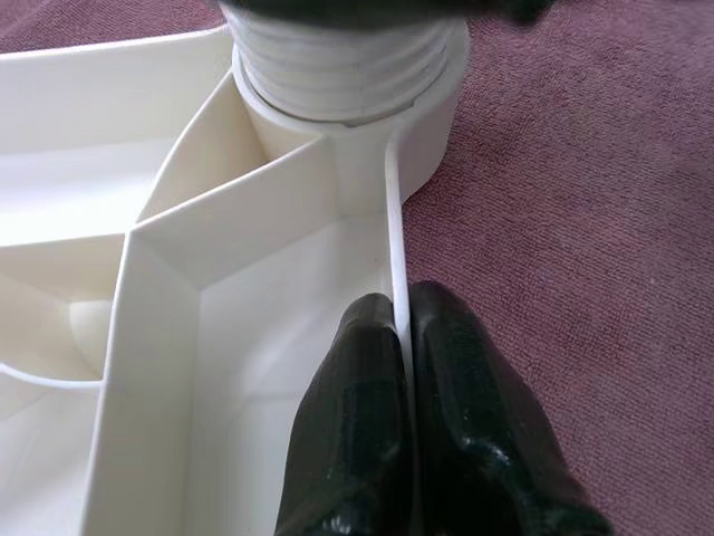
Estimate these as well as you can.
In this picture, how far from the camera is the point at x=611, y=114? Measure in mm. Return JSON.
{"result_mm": 156}
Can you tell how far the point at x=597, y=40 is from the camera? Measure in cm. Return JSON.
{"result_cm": 17.1}
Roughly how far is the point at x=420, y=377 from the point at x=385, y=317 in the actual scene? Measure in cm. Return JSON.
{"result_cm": 1.2}
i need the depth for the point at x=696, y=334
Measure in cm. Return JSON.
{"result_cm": 12.2}
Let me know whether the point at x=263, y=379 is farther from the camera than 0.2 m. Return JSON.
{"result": false}
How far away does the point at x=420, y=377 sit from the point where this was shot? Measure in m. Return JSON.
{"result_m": 0.070}
